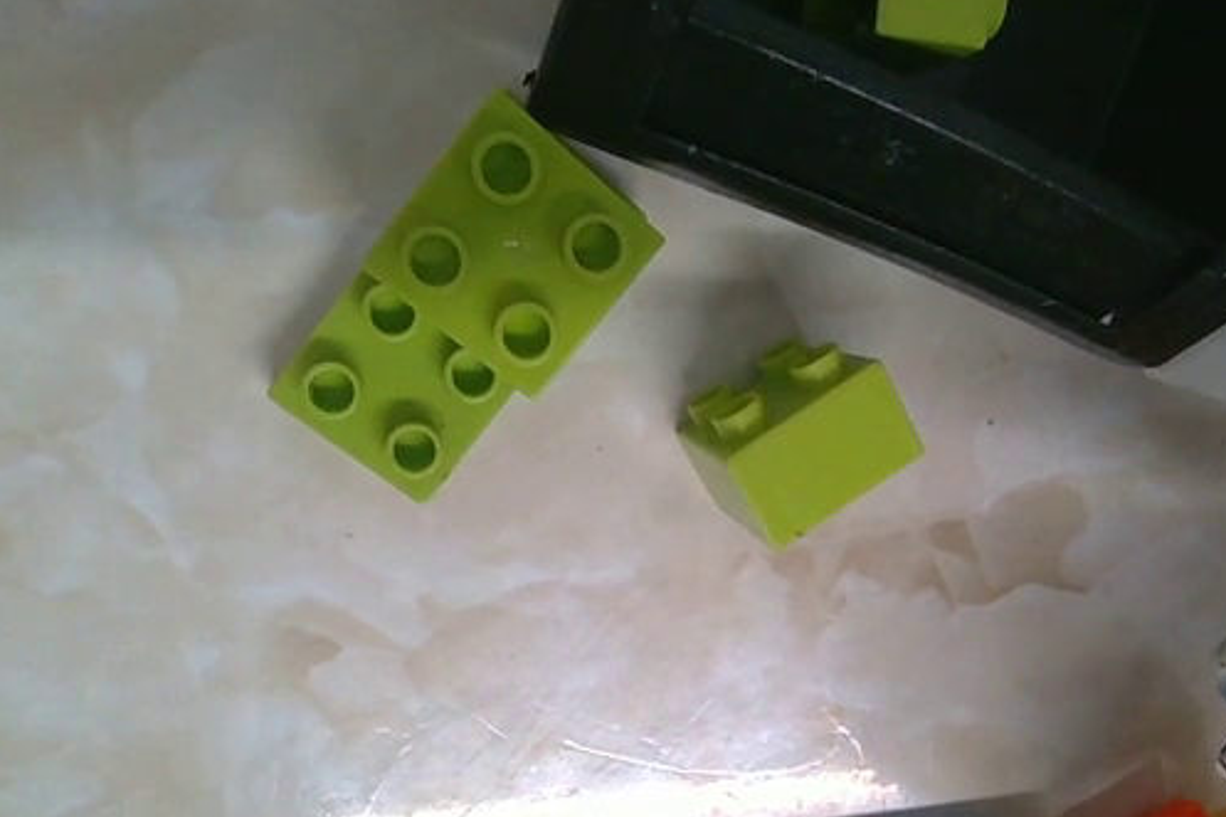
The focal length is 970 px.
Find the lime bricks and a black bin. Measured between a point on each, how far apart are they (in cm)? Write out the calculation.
Lime bricks: at (467, 285), depth ~ 14.0 cm
Black bin: at (857, 174), depth ~ 14.6 cm
Gap across the image ~ 6.0 cm
Depth gap = 14.6 - 14.0 = 0.6 cm
Straight-line distance = sqrt(gap across the image**2 + depth gap**2) = sqrt(6.0**2 + 0.6**2) = 6.0 cm
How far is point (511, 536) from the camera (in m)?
0.185
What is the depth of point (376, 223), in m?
0.164
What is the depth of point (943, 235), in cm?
15.5
